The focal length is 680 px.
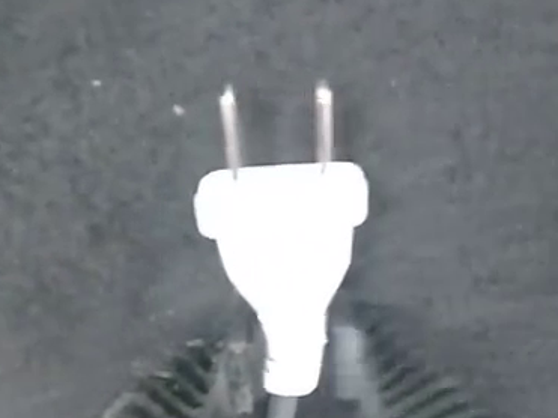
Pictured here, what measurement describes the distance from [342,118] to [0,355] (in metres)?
0.068

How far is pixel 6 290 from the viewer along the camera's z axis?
111 mm

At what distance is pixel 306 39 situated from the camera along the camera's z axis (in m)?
0.096

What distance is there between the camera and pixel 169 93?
0.325 ft

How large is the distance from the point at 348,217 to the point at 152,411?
0.039 m

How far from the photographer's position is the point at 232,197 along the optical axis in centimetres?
10.1

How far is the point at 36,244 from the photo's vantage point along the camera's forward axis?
108 millimetres

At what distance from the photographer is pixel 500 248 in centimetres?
10.9

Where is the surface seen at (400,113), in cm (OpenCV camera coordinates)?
(1.8, -1.4, 10.0)

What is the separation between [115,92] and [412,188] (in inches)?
1.81

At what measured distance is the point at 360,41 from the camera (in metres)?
0.096

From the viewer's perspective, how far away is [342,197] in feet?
0.326

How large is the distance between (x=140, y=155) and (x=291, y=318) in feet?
0.109

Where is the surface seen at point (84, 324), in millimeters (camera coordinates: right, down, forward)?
(-32, 19, 113)

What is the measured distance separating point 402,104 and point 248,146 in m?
0.023

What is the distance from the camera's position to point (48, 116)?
0.328ft

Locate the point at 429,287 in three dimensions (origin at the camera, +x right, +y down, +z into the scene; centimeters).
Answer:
(2.5, 1.3, 11.1)
